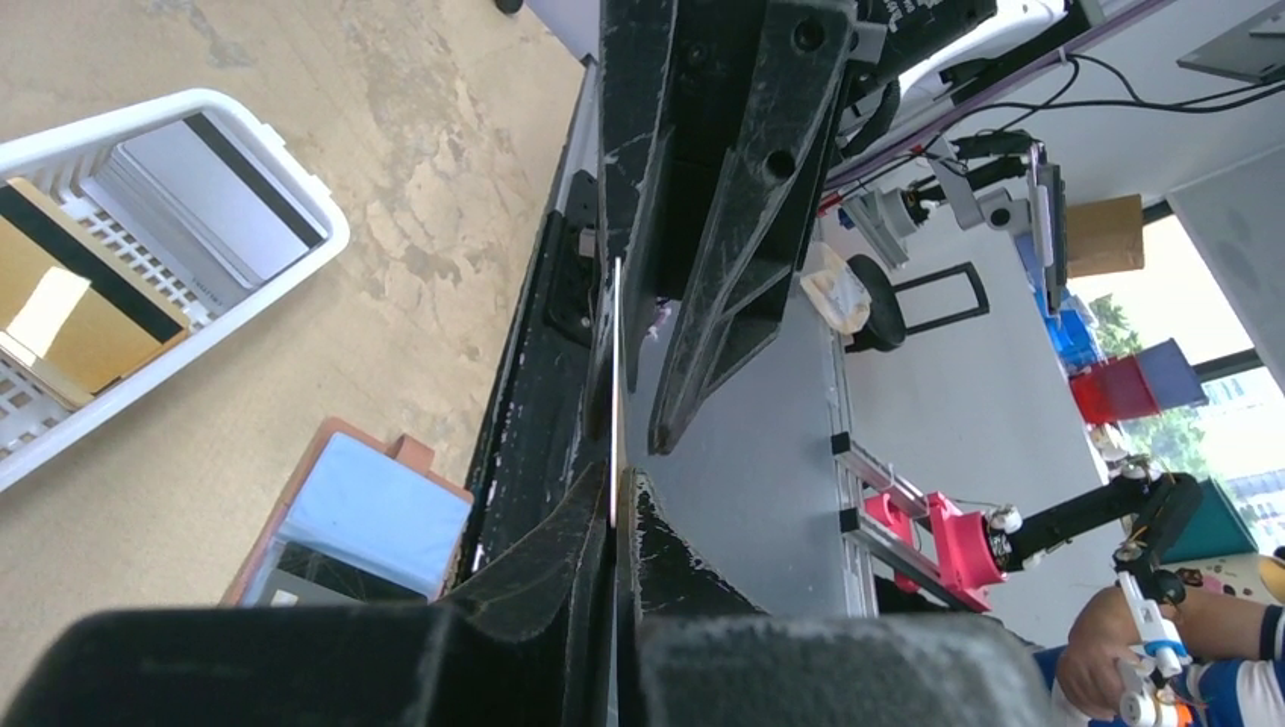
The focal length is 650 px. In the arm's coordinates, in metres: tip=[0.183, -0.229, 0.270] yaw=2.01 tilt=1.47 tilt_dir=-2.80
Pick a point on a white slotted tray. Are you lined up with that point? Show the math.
White slotted tray: at (55, 158)
Going straight down, the gripper lands at: (217, 635)
Offset right in the picture ≈ -0.138 m
Offset up in the picture ≈ 0.173 m
Picture right, in the arm's axes = (cos(yaw), sin(yaw)) = (cos(2.01), sin(2.01)) = (-0.425, 0.905)
Picture up, in the arm's axes = (-sin(yaw), cos(yaw)) = (-0.905, -0.425)
Move = offset right × picture right + offset up × picture up = -0.138 × (-0.425, 0.905) + 0.173 × (-0.905, -0.425) = (-0.098, -0.198) m
New position = tip + move = (0.183, -0.229) + (-0.098, -0.198) = (0.085, -0.427) m
Length of the move = √((-0.098)² + (-0.198)²) = 0.221 m
Lined up (within 0.02 m)? 0.221 ≥ 0.02, so no
